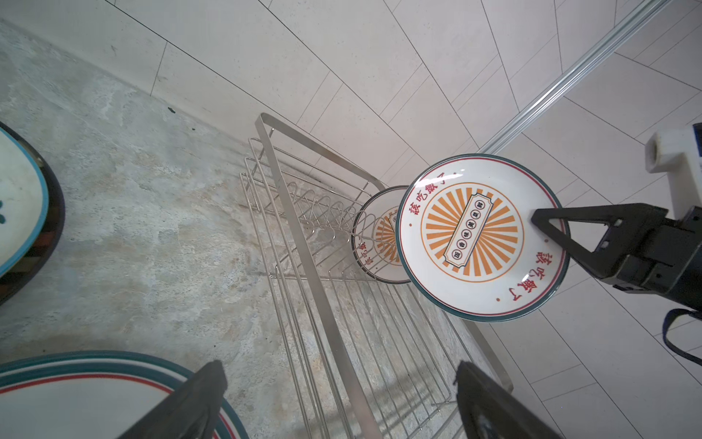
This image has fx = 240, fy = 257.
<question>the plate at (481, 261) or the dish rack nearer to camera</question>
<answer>The plate is closer to the camera.</answer>
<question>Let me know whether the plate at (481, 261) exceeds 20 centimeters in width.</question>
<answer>Nope</answer>
